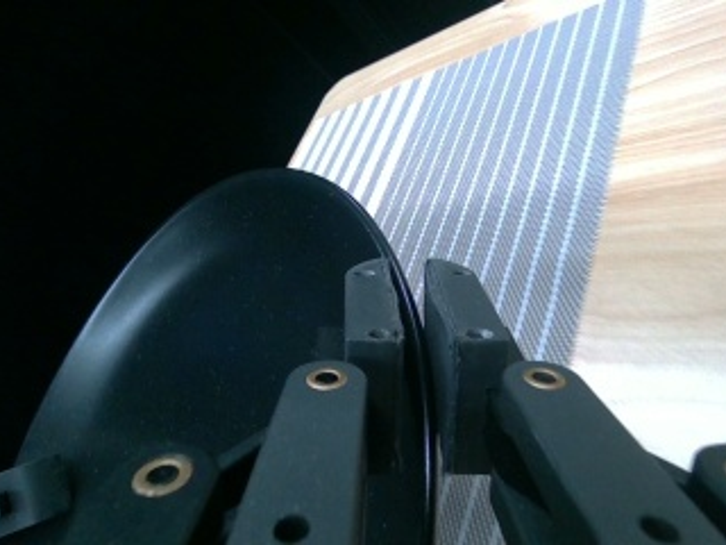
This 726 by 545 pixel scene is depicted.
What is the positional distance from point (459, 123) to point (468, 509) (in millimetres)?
231

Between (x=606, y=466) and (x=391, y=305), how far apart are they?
0.044 m

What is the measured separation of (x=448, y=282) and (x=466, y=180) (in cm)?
20.1

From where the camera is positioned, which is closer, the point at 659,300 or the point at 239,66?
the point at 659,300

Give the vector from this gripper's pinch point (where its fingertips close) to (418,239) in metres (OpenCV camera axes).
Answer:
(0.023, -0.025, 0.173)

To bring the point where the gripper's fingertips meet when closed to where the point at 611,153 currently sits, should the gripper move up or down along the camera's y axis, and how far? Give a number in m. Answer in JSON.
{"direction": "up", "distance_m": 0.061}

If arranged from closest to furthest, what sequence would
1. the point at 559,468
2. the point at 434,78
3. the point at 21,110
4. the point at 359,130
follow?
the point at 559,468 → the point at 434,78 → the point at 359,130 → the point at 21,110

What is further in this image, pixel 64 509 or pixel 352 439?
pixel 64 509

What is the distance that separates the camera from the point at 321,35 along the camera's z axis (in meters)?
1.177

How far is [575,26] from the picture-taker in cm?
29.3

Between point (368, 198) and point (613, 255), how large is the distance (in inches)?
7.18

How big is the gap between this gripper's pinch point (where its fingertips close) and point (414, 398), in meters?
0.030

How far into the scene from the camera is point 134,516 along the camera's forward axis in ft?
0.160

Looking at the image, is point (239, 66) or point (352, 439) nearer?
point (352, 439)

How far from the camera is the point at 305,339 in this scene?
0.174 metres

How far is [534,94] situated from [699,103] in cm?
9.4

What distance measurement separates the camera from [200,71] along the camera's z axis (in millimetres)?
991

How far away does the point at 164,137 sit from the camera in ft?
3.136

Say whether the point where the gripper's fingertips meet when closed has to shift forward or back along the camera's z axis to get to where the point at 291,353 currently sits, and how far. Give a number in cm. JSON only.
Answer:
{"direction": "forward", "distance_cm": 6.5}

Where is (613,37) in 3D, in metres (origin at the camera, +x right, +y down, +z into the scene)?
(0.136, -0.127, 0.264)

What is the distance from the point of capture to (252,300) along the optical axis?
0.648ft

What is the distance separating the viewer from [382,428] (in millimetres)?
78

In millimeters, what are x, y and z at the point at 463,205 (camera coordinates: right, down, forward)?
(56, -37, 275)

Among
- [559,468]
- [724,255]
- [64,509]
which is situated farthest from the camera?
[64,509]

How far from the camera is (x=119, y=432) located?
210 mm

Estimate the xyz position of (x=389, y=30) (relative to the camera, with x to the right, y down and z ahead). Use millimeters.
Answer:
(67, -618, 1256)

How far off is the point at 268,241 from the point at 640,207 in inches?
6.00
